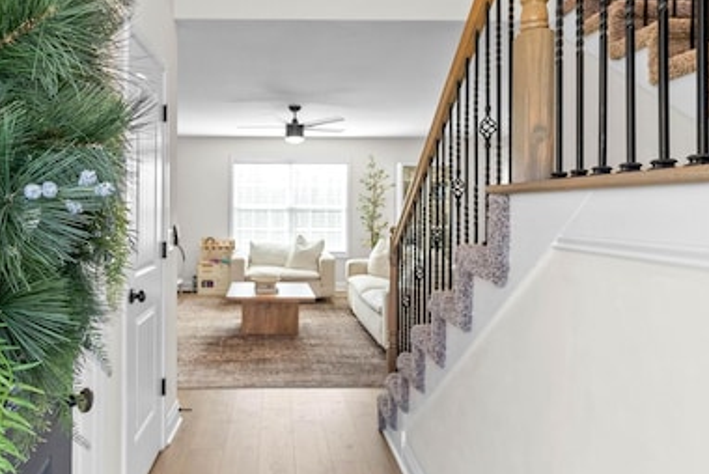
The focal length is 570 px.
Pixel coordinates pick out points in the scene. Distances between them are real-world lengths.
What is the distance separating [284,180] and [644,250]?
318 inches

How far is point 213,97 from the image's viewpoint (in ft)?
18.2

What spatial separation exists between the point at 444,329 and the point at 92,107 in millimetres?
2009

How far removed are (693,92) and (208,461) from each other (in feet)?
8.54

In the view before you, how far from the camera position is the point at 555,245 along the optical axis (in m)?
1.48

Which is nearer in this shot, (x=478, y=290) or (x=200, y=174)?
(x=478, y=290)

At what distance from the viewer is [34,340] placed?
1.64 ft

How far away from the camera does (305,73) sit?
459cm

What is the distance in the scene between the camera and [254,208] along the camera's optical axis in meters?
8.93

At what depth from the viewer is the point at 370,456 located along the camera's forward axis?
123 inches

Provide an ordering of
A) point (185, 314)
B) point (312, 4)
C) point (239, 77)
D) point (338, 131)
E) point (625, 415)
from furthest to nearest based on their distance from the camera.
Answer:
point (338, 131), point (185, 314), point (239, 77), point (312, 4), point (625, 415)

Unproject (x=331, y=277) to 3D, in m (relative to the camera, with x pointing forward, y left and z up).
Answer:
(8.18, 0.37, -0.55)

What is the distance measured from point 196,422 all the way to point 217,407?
282 millimetres

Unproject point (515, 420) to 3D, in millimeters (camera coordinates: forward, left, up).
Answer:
(1705, -436, -507)

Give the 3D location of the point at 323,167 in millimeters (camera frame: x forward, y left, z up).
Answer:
(9006, 518, 1113)

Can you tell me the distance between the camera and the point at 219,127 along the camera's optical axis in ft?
25.0

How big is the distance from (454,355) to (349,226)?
22.5ft

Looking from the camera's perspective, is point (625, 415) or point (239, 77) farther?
point (239, 77)

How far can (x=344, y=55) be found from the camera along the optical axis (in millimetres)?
4062

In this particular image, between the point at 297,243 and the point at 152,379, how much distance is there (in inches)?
219

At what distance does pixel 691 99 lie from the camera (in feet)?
5.24

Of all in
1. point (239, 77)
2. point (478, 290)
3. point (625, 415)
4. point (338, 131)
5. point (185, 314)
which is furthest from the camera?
point (338, 131)

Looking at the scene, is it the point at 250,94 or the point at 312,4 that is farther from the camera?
the point at 250,94
